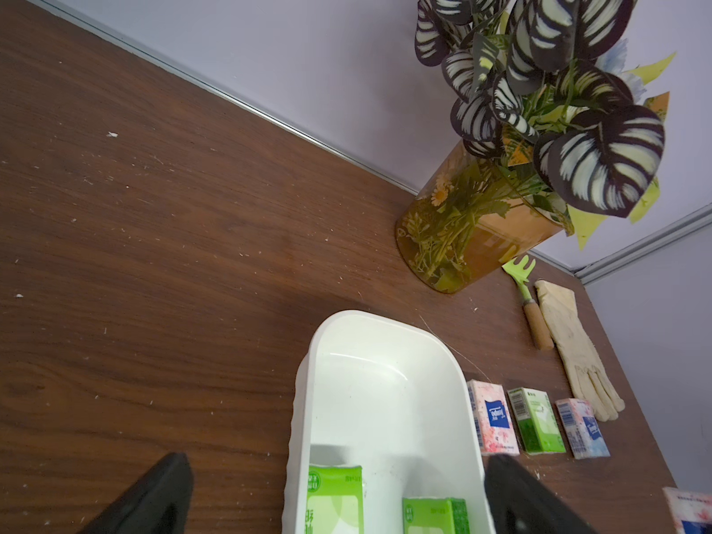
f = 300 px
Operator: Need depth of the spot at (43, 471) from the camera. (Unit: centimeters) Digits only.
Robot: 16.5
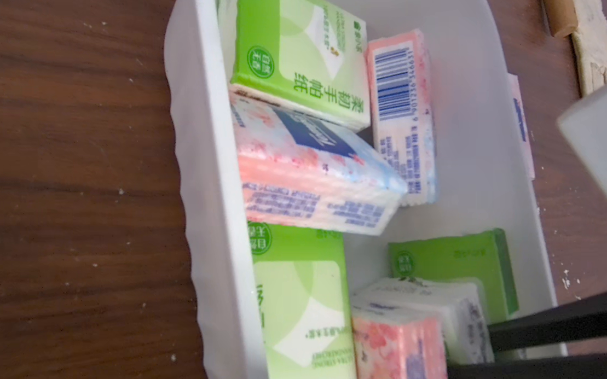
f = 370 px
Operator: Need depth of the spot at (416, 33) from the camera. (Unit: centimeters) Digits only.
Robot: 18.4
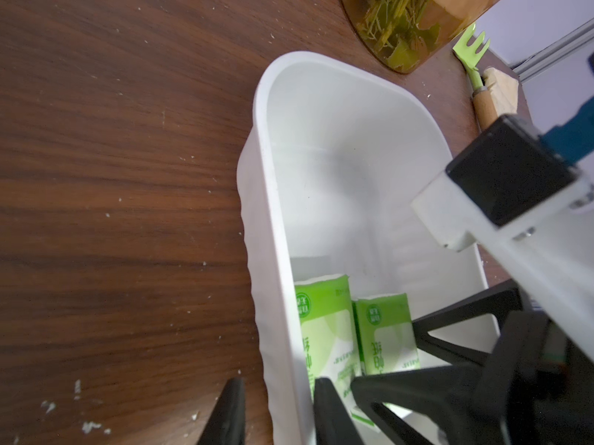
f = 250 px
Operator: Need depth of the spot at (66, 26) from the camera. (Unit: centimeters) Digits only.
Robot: 14.1
